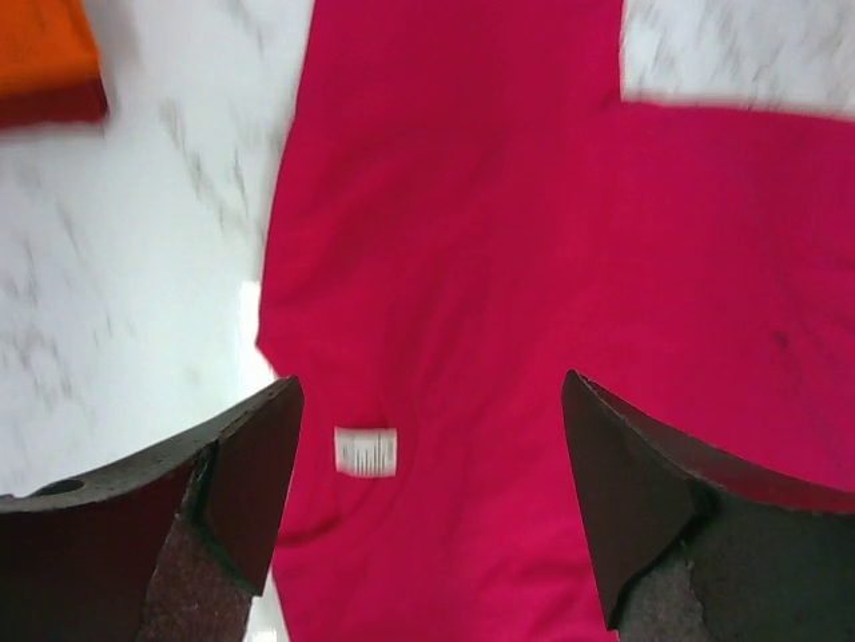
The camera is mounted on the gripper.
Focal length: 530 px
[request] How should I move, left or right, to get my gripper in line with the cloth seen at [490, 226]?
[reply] Right
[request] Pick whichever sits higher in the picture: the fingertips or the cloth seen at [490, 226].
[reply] The cloth seen at [490, 226]
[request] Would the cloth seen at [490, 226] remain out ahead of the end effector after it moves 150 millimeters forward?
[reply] Yes
